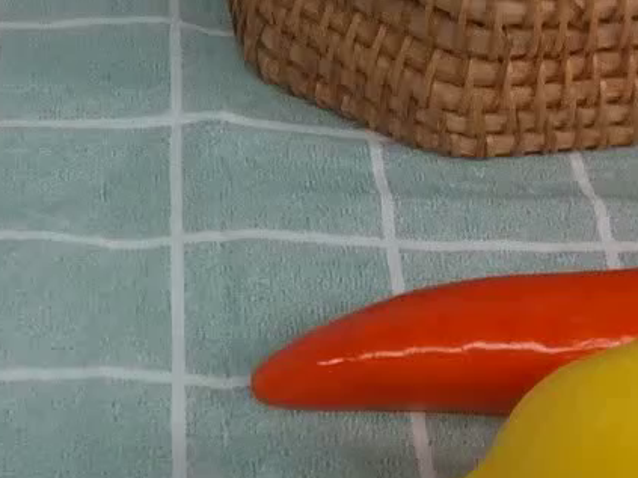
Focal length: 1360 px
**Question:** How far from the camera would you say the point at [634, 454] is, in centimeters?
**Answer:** 20.3 cm

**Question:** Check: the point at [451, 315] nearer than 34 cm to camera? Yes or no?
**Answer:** yes

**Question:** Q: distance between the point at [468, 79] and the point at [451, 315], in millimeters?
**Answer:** 71 mm

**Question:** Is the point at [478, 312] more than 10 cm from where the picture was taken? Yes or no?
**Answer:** yes

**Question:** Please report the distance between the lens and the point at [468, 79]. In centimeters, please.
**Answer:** 31.3 cm

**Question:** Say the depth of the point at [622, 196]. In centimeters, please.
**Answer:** 32.2 cm

